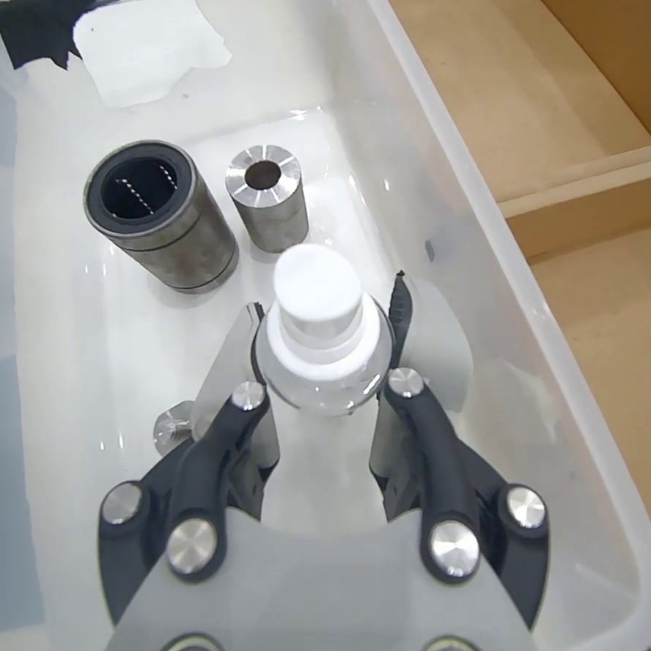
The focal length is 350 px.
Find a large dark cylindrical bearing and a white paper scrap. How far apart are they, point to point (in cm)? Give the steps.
Large dark cylindrical bearing: pixel (155, 217), depth ≈ 14.8 cm
White paper scrap: pixel (155, 70), depth ≈ 19.7 cm
Gap across the image ≈ 10.3 cm
Depth gap = 19.7 − 14.8 = 4.9 cm
Distance = √(gap across the image² + depth gap²) = √(10.3² + 4.9²) = 11.4 cm
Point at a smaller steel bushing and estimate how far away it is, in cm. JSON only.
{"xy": [267, 197], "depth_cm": 17.2}
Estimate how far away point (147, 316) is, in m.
0.208
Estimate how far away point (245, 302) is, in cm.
21.1
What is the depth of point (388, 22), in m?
0.142
